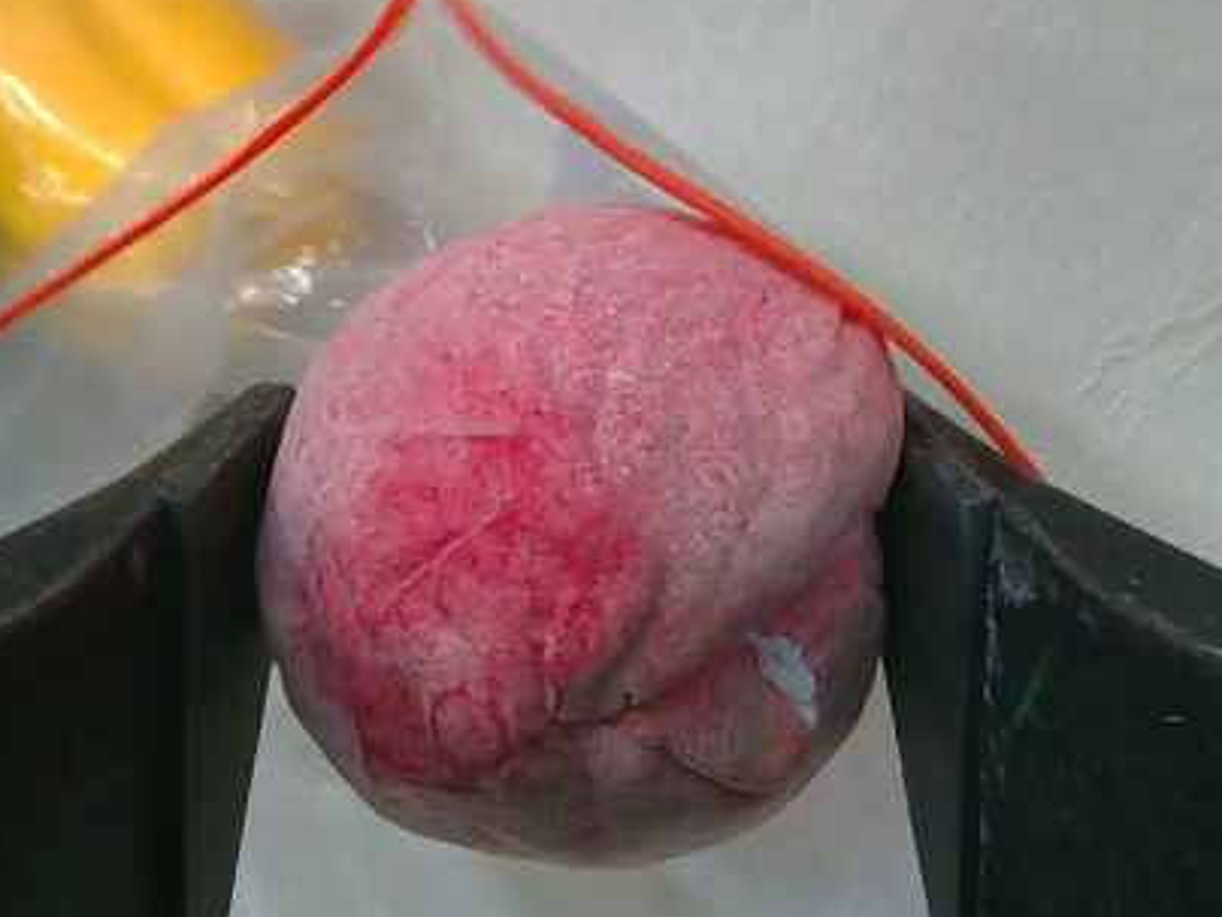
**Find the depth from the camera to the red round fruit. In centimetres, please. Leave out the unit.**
10.5

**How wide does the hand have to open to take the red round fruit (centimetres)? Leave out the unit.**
6.1

